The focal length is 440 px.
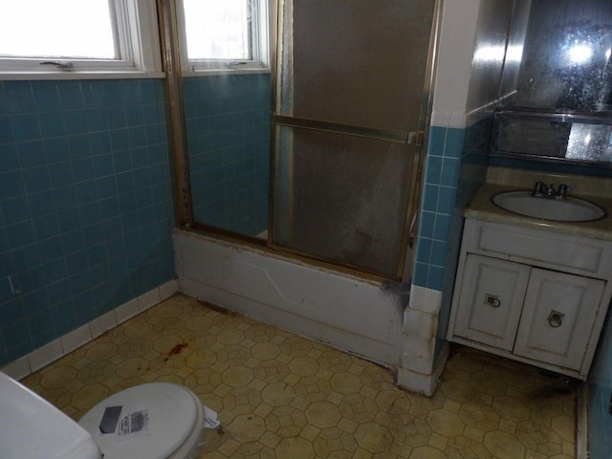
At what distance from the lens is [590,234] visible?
5.11ft

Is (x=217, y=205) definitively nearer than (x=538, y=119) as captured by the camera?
No

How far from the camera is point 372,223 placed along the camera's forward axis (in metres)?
1.83

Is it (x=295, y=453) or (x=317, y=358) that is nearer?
(x=295, y=453)

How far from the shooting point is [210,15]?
7.19 feet

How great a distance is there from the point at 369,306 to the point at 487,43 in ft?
3.57

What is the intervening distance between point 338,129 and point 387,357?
3.27 feet

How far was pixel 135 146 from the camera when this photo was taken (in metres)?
2.09

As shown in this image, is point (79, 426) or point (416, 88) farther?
point (416, 88)

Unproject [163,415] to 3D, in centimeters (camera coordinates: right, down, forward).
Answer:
(-48, 63, 150)

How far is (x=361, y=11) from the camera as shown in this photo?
62.2 inches

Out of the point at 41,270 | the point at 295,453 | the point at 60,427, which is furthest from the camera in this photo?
the point at 41,270

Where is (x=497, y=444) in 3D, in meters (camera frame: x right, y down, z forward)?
(0.69, 0.77, 1.59)

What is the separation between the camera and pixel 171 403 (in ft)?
5.12

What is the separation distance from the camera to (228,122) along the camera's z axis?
8.00 ft

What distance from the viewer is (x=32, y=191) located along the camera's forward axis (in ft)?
5.69

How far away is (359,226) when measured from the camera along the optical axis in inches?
73.7

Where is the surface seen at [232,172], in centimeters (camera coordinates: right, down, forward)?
(-43, -33, 260)

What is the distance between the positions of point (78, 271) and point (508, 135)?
6.64 ft

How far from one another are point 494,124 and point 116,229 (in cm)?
182

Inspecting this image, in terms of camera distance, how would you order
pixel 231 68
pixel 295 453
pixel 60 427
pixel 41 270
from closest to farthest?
pixel 60 427 < pixel 295 453 < pixel 41 270 < pixel 231 68

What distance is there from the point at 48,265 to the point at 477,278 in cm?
177

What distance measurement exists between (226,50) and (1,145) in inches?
45.9
